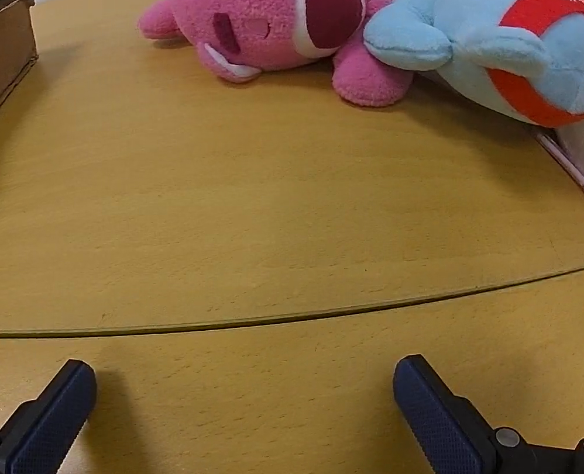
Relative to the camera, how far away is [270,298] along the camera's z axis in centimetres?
12.9

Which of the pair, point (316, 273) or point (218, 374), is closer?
point (218, 374)

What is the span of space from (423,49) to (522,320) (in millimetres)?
142

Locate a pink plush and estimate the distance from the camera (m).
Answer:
[271,8], 0.185 m

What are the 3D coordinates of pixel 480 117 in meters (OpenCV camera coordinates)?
(0.147, -0.092, 0.240)

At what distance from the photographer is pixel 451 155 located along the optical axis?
200mm

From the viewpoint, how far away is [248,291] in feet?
0.43

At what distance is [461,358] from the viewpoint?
0.388ft

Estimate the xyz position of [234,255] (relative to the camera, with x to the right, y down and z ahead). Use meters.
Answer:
(-0.022, 0.007, 0.141)

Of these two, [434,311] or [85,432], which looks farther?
[434,311]

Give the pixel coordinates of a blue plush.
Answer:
(517,49)

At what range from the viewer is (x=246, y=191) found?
16.4cm

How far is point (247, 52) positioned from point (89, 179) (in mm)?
128

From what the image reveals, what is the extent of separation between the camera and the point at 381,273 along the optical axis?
0.14m

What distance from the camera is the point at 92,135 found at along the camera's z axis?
189 mm

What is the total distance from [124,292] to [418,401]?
0.355 feet

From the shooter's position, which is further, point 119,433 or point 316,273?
point 316,273

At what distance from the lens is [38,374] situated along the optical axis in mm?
98

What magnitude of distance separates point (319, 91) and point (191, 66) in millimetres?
102
